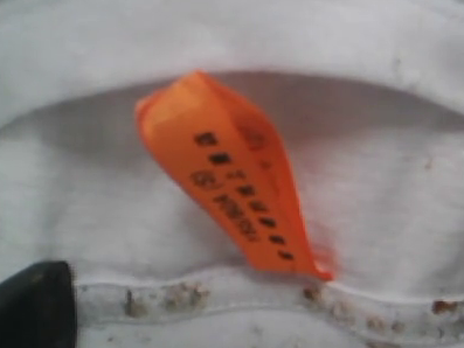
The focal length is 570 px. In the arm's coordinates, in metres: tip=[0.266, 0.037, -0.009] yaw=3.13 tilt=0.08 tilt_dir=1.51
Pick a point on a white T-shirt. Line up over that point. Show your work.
White T-shirt: pixel (459, 63)
Spot straight below the gripper: (308, 307)
Offset right in the picture ≈ 0.022 m
Offset up in the picture ≈ 0.054 m
Picture right, in the arm's axes = (cos(yaw), sin(yaw)) = (cos(3.13), sin(3.13)) = (-1.000, 0.012)
Picture up, in the arm's axes = (-sin(yaw), cos(yaw)) = (-0.012, -1.000)
Move = offset right * picture right + offset up * picture up = 0.022 * (-1.000, 0.012) + 0.054 * (-0.012, -1.000) = (-0.023, -0.054) m
New position = tip + move = (0.266, 0.037) + (-0.023, -0.054) = (0.243, -0.017) m
Length of the move = sqrt((-0.023)^2 + (-0.054)^2) = 0.059 m
Lined up to begin with (within 0.02 m)? 0.059 >= 0.02, so no
